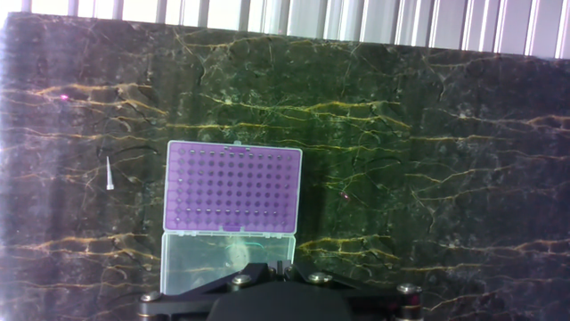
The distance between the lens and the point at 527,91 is 455 millimeters.
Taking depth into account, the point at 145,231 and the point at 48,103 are 150 millimeters apart.
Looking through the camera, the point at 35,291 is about 388 millimeters away.
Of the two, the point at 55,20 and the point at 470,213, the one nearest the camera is the point at 55,20.
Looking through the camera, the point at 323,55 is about 416 millimeters away.
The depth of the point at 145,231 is 401 millimeters.
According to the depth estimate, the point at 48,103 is 378 millimeters from the camera.
